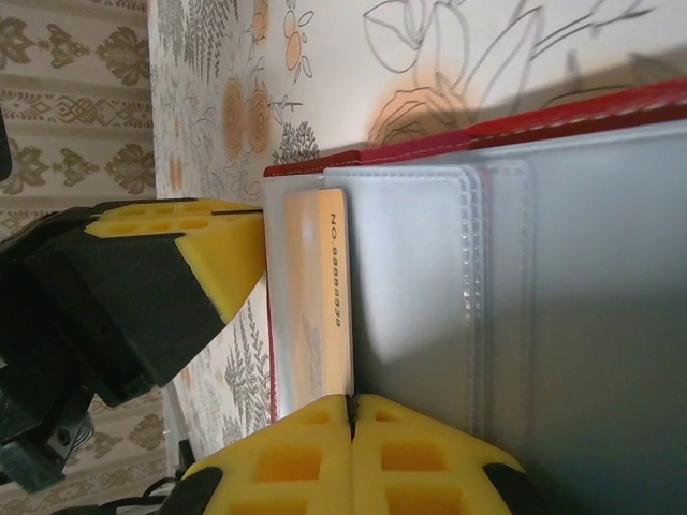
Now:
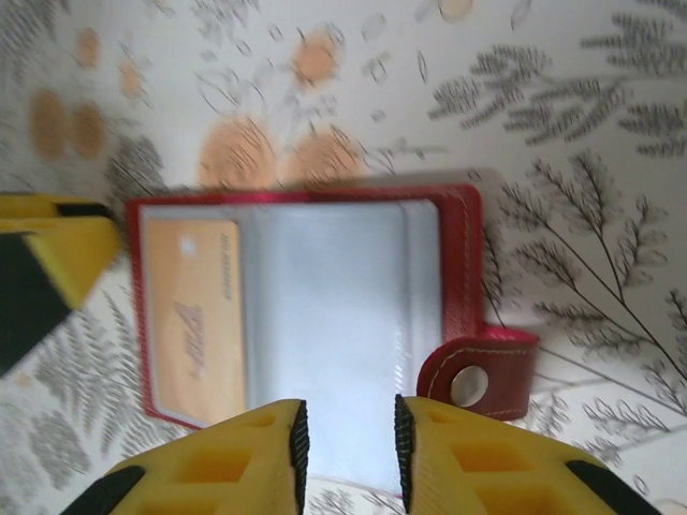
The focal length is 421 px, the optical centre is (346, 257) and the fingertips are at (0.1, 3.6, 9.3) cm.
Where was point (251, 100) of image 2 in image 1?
[441, 36]
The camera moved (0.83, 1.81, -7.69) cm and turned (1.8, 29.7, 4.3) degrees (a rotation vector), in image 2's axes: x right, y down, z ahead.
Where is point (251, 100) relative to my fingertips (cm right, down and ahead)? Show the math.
Match in image 1: (441, 36)
Lens distortion: small
Without the rotation = (441, 36) rotated by (-1.8, -29.7, -4.3) degrees = (201, 48)
Shift in y = 48 - 100 = -52 px
Pixels from centre = 48 - 257 = -209 px
Depth = (focal length · move down - pixels from centre · move ahead) / shift = (421 · 1.81 - (-209) · (-7.69)) / (-52) = (762.01 - 1607.21) / (-52) = -845.2 / (-52) = 16.3 cm
Right of the camera = (x - centre x) · depth / focal length = (251 - 346) · 16.3 / 421 = -3.7 cm
Down from the camera = (y - centre y) · depth / focal length = (100 - 257) · 16.3 / 421 = -6.1 cm
From the fingertips = (right, down, depth) - fingertips = (-3.7, -6.1, 16.3) - (0.1, 3.6, 9.3) = (-3.8, -9.7, 7.0) cm
Between the fingers? no
